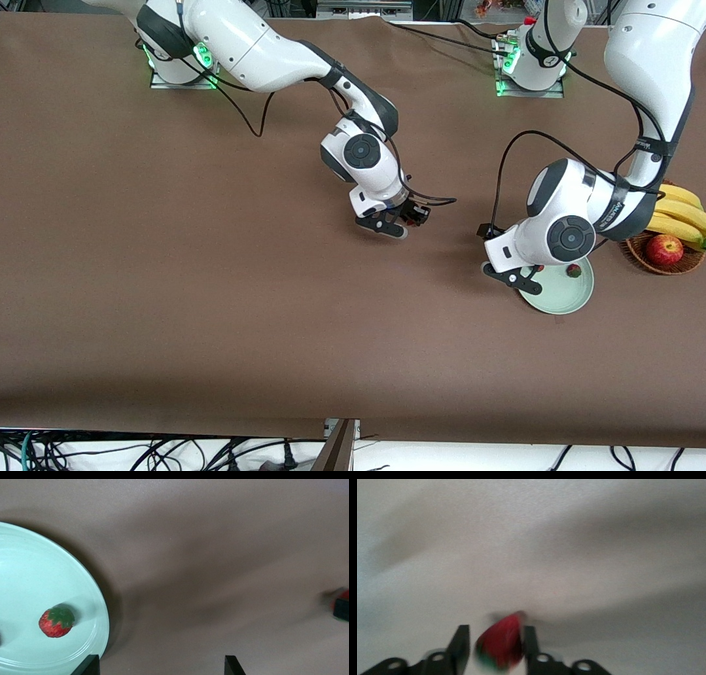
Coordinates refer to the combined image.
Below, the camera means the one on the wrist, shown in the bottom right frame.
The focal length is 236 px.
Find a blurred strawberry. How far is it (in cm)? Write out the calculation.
Position in the image: (502, 644)
Edge pixels: (480, 663), (523, 629)
Size in the image = √((523 − 480)² + (663 − 629)²) = 55 px
Physical size ≈ 3.4 cm
Depth = focal length × physical size / size in the image = 236 × 3.4 / 55 = 14.6 cm
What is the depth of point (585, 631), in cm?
15.3
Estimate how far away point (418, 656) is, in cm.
21.5
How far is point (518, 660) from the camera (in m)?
0.14
